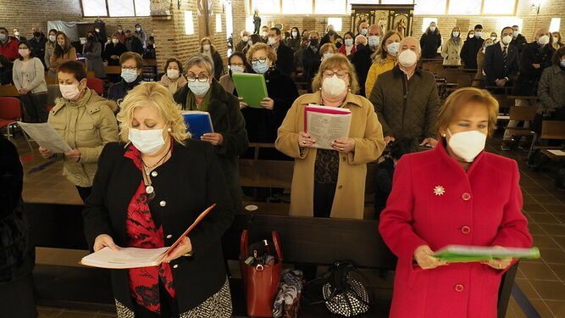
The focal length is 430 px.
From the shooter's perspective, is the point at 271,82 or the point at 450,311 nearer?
the point at 450,311

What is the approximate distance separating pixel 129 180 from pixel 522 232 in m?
1.71

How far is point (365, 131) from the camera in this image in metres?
3.00

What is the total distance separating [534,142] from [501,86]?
3.00m

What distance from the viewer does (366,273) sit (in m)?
3.78

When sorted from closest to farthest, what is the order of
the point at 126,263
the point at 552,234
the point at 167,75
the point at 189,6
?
the point at 126,263 < the point at 552,234 < the point at 167,75 < the point at 189,6

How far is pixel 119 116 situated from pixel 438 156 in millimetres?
1468

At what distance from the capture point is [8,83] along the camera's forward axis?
9.34 meters

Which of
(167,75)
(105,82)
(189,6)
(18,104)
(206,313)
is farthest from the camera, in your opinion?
(105,82)

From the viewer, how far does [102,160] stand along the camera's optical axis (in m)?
1.98

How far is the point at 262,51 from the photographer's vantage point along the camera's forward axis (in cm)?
477

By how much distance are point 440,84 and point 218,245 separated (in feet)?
33.8

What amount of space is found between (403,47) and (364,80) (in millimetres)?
2952

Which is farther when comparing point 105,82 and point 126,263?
point 105,82

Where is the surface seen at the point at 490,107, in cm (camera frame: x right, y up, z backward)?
(86, 21, -178)

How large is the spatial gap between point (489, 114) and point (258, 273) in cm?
139

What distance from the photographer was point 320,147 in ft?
9.41

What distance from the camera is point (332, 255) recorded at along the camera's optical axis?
2.74 m

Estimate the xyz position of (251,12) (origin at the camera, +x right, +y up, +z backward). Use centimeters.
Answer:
(-160, 746, -2181)

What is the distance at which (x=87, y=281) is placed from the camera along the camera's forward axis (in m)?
3.12

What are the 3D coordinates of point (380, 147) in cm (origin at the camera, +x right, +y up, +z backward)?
(67, 8, -293)

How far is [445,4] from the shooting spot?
2050 centimetres

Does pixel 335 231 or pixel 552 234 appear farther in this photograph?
pixel 552 234
